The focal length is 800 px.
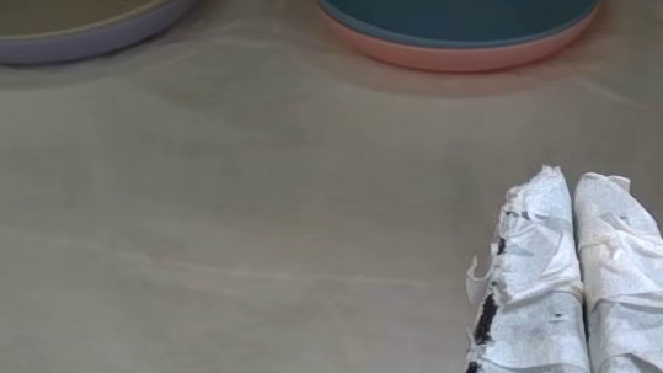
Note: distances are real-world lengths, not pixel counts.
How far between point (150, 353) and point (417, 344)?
6.24 inches

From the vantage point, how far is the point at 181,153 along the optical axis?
0.48 metres

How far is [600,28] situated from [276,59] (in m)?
0.21

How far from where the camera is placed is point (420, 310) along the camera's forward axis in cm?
47.7

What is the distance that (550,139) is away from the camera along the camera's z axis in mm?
450

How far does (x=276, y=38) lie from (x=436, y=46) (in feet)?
0.40

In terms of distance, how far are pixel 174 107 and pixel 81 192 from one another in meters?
0.07

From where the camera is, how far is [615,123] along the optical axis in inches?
17.49

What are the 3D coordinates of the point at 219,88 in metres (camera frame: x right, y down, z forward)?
(-0.063, -0.058, 0.513)

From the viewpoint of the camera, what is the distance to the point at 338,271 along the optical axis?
474 mm

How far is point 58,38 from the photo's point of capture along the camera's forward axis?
517mm

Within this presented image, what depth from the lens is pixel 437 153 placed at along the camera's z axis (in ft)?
1.48

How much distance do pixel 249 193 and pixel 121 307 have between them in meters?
0.11

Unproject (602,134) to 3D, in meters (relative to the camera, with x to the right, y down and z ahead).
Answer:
(0.155, -0.031, 0.444)

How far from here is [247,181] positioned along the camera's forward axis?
461 millimetres

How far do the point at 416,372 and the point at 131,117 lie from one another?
224mm

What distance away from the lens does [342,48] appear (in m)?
0.52

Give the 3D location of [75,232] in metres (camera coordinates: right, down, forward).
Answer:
(-0.140, 0.027, 0.491)
